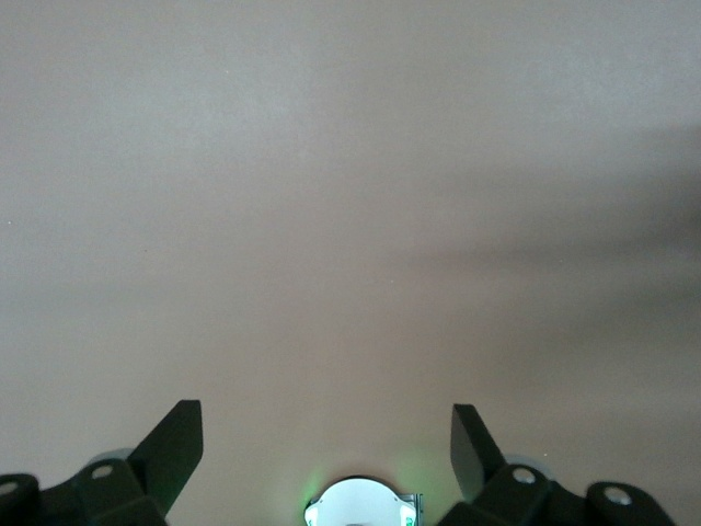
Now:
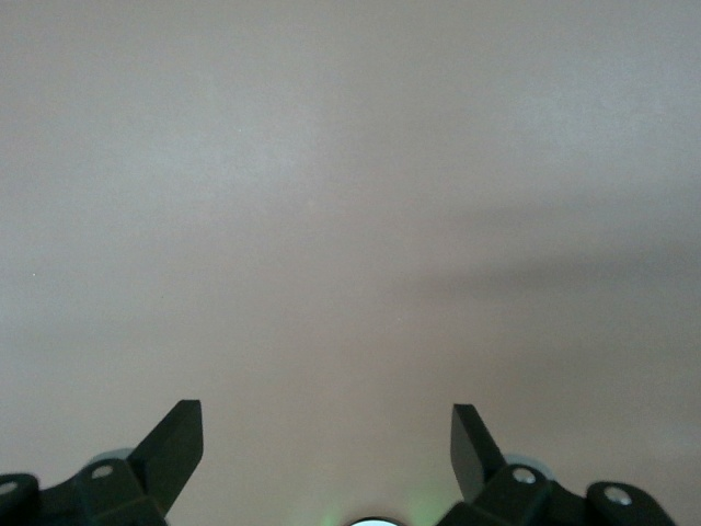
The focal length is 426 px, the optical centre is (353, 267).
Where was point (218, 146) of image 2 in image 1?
[203, 88]
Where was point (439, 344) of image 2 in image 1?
[433, 308]
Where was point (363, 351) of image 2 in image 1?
[354, 312]
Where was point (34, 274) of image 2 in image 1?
[9, 222]
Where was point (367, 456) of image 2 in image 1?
[355, 417]
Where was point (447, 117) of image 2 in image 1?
[453, 64]
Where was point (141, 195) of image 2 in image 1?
[121, 140]
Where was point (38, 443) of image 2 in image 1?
[23, 394]
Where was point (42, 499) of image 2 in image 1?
on the gripper
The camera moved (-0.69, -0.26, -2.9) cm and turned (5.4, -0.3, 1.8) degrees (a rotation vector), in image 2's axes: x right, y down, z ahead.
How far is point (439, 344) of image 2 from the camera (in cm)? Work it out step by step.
Match in image 1: (433, 308)
Lens distortion: small
With the camera's turn undone = (433, 308) rotated by (-5.4, 0.3, -1.8) degrees = (438, 346)
Disparity in y = 346 − 344 = 2 px, too small to triangulate
Depth by eye ≈ 62.6 cm
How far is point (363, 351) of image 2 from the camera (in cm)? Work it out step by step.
Match in image 1: (354, 312)
Lens distortion: small
With the camera's turn undone = (354, 312) rotated by (-5.4, 0.3, -1.8) degrees = (358, 353)
Disparity in x = 358 − 363 = -5 px, too small to triangulate
Depth by eye ≈ 63.2 cm
